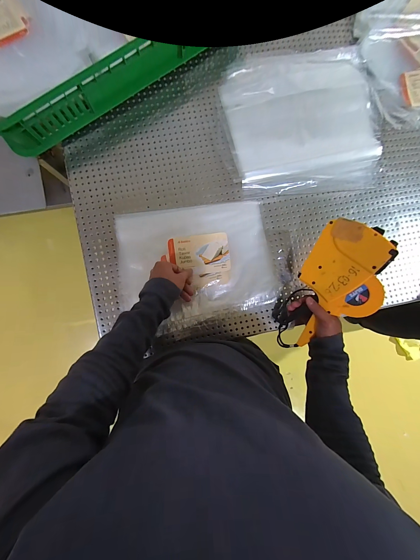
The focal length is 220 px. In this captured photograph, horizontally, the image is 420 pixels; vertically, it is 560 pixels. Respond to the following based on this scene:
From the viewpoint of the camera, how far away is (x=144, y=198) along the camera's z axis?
0.505 metres

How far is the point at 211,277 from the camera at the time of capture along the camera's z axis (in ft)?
1.612

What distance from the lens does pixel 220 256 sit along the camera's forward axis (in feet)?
1.611

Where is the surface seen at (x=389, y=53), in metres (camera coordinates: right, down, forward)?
(0.414, -0.520, 0.516)

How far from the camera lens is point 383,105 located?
0.505 metres

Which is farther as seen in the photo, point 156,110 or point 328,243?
point 156,110

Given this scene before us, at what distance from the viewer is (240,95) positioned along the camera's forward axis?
0.477 m

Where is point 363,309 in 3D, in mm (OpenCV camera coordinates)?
(285, 55, 418)

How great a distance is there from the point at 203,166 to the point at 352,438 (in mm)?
599

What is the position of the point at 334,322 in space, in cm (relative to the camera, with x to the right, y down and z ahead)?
(24.3, 8.2, 43.8)

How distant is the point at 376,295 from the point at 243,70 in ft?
1.796

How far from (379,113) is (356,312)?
452mm

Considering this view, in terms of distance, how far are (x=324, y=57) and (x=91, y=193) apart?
0.583 meters

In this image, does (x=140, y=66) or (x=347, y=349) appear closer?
(x=140, y=66)

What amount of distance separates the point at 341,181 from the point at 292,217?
0.138m

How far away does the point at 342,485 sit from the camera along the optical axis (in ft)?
0.625

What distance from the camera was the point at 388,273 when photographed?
53.6 centimetres

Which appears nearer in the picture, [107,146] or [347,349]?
[107,146]

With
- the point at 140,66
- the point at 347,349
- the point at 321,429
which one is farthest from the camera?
the point at 347,349

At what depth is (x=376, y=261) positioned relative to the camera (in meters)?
0.394

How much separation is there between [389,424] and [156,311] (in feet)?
6.705

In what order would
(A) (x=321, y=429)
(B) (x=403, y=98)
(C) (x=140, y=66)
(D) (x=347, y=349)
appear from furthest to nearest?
(D) (x=347, y=349)
(B) (x=403, y=98)
(C) (x=140, y=66)
(A) (x=321, y=429)

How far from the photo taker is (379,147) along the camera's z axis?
19.09 inches
